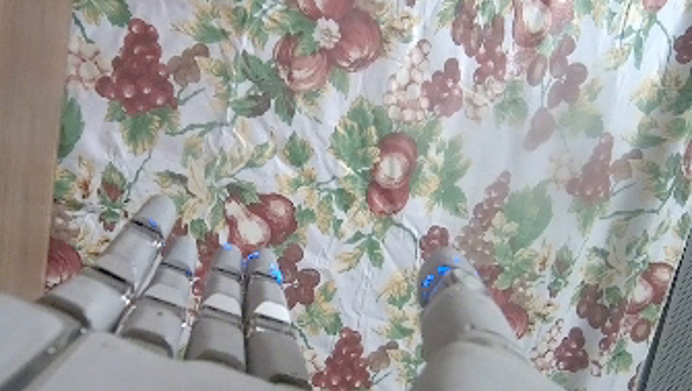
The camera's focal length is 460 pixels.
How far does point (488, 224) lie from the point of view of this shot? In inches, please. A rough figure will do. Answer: 25 in
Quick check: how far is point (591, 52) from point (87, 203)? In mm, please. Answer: 642 mm
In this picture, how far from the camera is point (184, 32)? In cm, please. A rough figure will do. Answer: 50 cm
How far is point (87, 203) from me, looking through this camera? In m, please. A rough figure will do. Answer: 0.48 m
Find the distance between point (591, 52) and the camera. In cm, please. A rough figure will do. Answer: 66 cm
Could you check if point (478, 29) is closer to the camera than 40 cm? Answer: no
